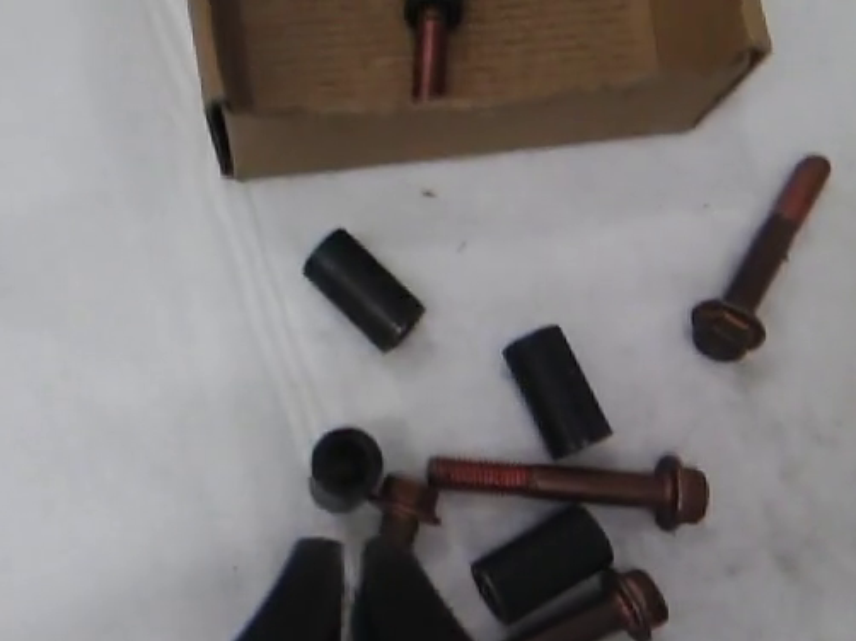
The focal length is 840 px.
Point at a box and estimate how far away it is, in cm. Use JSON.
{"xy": [478, 130], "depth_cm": 24.4}
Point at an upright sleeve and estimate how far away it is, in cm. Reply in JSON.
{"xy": [345, 469], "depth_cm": 20.5}
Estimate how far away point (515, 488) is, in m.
0.229
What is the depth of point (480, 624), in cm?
22.7
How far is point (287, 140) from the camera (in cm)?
23.7
